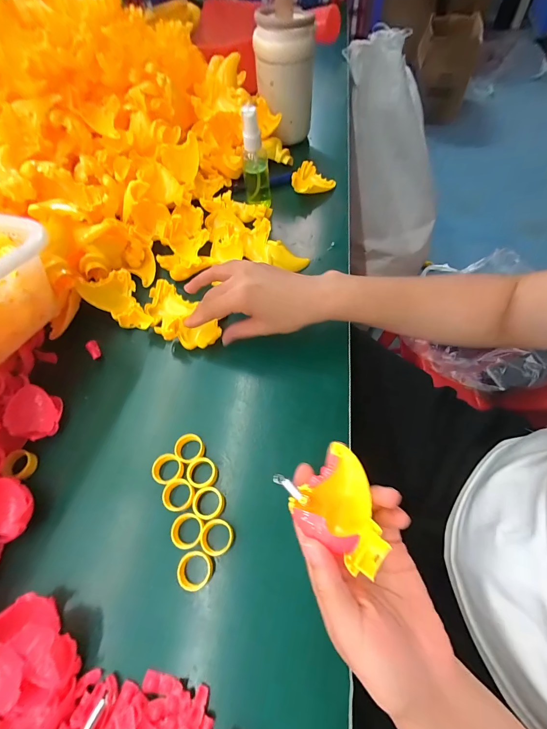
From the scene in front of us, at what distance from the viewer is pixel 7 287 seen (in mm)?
266

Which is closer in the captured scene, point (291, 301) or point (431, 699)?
point (431, 699)

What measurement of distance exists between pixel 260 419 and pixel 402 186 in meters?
0.934

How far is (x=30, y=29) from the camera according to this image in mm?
378

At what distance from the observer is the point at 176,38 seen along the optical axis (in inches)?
17.84

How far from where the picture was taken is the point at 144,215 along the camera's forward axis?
0.390 metres

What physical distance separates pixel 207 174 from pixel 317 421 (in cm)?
40.3

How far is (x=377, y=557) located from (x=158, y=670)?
0.179 metres

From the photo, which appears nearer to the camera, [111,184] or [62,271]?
[62,271]

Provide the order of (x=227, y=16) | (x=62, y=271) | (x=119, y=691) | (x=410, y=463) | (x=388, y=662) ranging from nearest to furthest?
(x=388, y=662), (x=119, y=691), (x=62, y=271), (x=410, y=463), (x=227, y=16)

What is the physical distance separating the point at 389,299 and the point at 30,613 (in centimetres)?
39.1

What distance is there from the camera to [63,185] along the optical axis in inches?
14.93

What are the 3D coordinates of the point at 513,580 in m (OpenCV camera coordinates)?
(0.210, 0.189, 0.255)

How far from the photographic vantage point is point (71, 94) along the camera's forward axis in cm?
40.3

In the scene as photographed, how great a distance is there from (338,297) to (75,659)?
34.8 cm

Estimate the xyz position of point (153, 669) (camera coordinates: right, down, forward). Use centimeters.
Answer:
(-8.6, 22.0, 22.0)

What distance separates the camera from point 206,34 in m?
0.745

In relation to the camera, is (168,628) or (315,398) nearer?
(168,628)

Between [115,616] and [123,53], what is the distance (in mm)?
603

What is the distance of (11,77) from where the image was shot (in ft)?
1.192

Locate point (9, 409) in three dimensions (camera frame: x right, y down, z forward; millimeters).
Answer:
(-243, 43, 294)

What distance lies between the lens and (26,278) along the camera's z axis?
11.00 inches

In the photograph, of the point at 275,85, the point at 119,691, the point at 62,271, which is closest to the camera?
the point at 119,691
